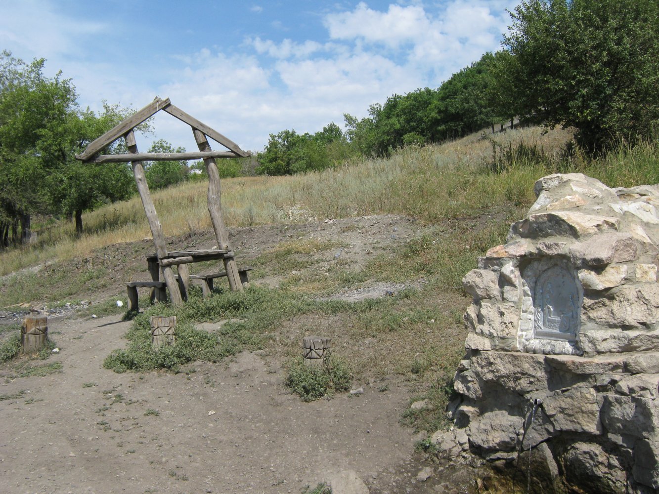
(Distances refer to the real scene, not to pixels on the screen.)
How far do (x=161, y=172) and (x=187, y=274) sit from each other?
37154mm

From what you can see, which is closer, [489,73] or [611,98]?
[611,98]

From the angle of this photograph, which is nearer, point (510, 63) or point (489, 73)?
point (510, 63)

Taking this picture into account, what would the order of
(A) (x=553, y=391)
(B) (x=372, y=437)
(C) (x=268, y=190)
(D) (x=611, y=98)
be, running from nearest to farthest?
(A) (x=553, y=391) < (B) (x=372, y=437) < (D) (x=611, y=98) < (C) (x=268, y=190)

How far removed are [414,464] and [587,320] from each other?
5.96 feet

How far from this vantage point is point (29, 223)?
24109 mm

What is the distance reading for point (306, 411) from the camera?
5.43 meters

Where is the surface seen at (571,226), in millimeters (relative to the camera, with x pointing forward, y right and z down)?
(3924, 1768, -150)

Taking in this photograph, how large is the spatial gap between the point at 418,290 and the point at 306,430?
3.64 metres

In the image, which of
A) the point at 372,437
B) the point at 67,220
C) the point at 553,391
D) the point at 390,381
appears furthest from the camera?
the point at 67,220

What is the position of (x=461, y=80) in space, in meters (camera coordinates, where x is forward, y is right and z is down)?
(39.12, 9.64, -12.10)

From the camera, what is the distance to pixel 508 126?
35.9 m

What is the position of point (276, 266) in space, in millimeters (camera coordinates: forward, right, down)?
(11516, -1133, 408)

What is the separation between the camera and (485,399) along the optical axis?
4.36 m

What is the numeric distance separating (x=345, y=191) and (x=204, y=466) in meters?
11.4

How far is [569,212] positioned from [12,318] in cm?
1092

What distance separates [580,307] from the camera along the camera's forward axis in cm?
375

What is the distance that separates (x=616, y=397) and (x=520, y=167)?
964 centimetres

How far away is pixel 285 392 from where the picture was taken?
586cm

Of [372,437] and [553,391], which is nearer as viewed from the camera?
[553,391]

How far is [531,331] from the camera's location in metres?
4.13

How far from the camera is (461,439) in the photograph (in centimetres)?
437

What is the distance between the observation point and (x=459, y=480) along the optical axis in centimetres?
416
